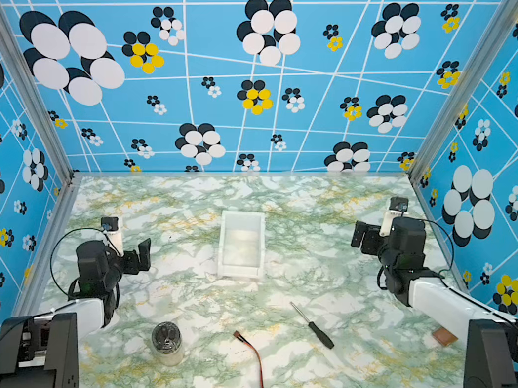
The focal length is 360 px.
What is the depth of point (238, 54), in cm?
95.2
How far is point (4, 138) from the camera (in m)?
0.919
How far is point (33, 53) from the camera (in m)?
0.940
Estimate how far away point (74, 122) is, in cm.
111.5
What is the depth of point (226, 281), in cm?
97.5
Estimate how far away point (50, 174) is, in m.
1.175
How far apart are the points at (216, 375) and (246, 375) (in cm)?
6.8
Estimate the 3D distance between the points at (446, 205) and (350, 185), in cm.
28.2
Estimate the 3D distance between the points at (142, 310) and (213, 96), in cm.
62.2
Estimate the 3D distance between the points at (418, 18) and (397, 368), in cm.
83.1
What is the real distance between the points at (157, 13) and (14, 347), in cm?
77.8
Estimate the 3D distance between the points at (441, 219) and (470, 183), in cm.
16.3
